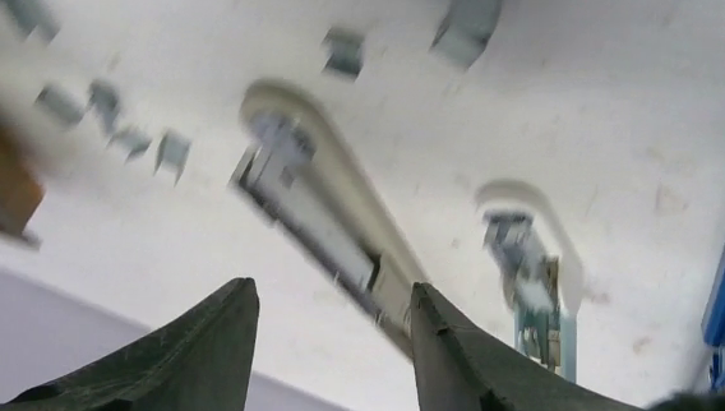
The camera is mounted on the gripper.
The spot at (416,227) — depth? Answer: around 26.0 cm
The spot at (609,222) — depth? Answer: around 20.8 cm
The spot at (134,327) — depth? Answer: around 69.8 cm
The spot at (266,229) — depth? Answer: around 32.2 cm
The spot at (144,224) — depth? Answer: around 38.5 cm
